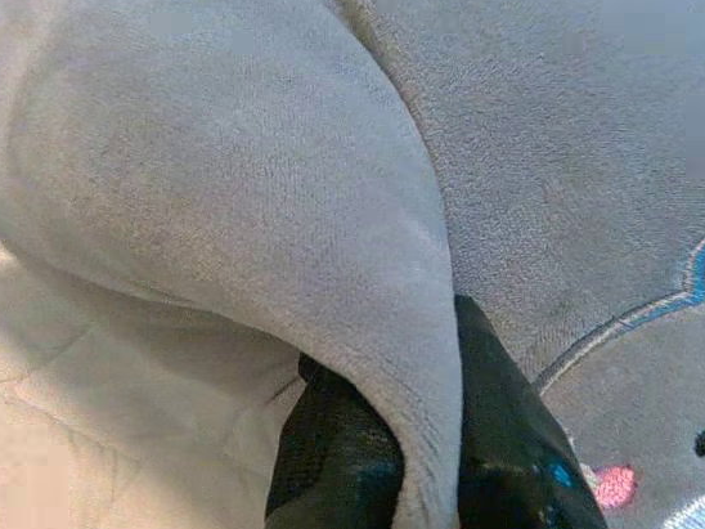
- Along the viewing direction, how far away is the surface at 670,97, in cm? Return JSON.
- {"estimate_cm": 10.1}
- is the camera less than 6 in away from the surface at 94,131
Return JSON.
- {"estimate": true}
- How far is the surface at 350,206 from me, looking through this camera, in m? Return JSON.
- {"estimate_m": 0.068}
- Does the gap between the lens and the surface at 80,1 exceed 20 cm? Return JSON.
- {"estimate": false}
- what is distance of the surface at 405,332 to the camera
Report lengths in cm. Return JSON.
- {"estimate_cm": 6.1}
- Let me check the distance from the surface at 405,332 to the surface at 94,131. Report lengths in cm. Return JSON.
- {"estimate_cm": 5.4}
